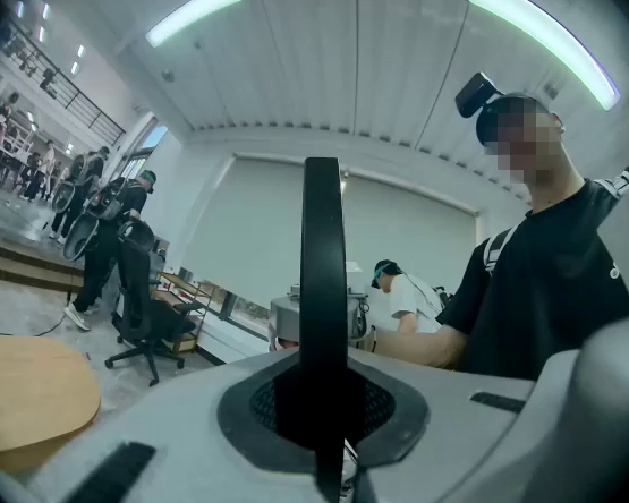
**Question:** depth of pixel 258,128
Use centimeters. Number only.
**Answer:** 206.2

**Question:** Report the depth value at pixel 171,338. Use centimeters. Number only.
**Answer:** 93.2

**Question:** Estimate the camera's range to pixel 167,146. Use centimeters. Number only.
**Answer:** 239.1

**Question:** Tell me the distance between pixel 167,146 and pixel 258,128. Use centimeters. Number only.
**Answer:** 207.2

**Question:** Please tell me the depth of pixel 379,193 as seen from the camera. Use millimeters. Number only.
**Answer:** 1925

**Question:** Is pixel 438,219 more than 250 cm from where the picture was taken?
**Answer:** nope

